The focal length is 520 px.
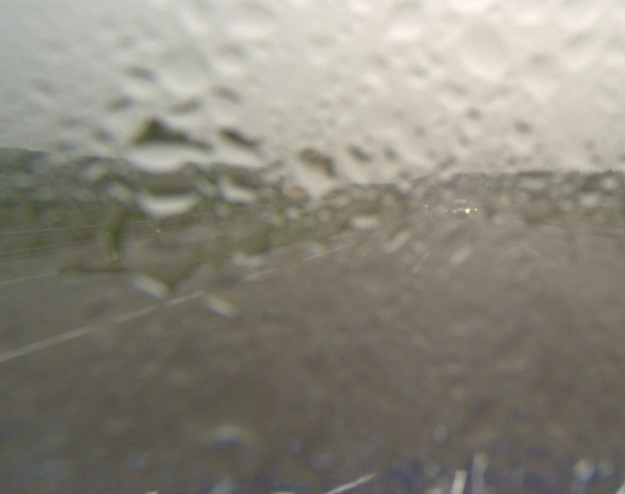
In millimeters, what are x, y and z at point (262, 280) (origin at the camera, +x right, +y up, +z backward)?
(-1014, -799, -13814)

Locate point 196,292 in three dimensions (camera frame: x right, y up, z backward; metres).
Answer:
(-2.20, -0.92, -12.21)

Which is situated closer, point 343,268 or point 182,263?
point 343,268

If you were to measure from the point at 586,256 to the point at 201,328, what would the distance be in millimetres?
10976

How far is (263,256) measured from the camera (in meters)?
20.6

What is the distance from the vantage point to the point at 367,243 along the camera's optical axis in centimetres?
2461

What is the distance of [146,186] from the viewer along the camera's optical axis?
162 feet

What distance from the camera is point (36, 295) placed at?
13.4m

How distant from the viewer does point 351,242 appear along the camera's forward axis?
85.0 ft

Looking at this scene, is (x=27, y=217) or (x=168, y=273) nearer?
(x=168, y=273)

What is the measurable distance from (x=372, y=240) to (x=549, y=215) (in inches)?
799

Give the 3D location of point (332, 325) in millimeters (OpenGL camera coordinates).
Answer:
(384, -1122, -7827)

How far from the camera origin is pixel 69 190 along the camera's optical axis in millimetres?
39609

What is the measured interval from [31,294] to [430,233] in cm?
2134

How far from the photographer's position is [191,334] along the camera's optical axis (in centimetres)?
809

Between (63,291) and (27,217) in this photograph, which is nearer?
(63,291)

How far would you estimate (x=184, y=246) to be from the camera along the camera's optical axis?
23.9 meters

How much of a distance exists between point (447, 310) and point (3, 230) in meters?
28.0

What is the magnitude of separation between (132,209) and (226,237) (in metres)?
19.5

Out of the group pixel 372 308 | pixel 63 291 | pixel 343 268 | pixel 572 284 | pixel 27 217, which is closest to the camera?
pixel 372 308

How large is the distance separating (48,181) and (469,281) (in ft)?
108

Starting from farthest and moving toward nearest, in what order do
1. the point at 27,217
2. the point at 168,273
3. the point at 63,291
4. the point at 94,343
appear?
1. the point at 27,217
2. the point at 168,273
3. the point at 63,291
4. the point at 94,343

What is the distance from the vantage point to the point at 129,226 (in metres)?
34.8
